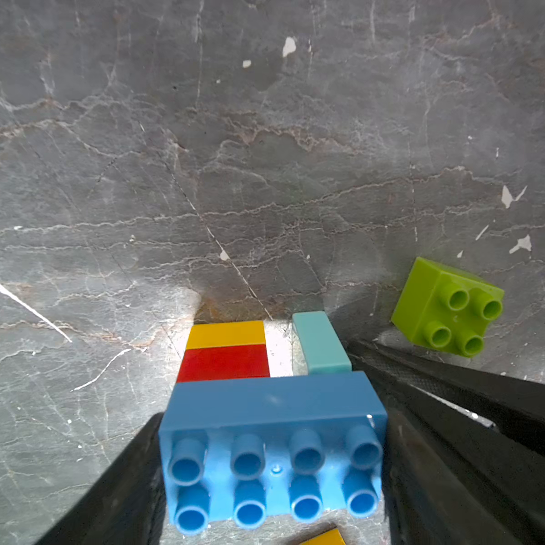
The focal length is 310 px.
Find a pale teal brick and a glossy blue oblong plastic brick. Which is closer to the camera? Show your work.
Pale teal brick: at (320, 341), depth: about 12.0 cm
Glossy blue oblong plastic brick: at (273, 453), depth: about 8.0 cm
Comparison: 8.0 < 12.0
Closer to the camera: glossy blue oblong plastic brick
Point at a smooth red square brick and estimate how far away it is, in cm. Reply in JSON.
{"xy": [223, 362], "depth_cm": 11.1}
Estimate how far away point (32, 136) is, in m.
0.110
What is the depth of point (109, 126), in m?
0.111
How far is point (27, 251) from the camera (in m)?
0.121
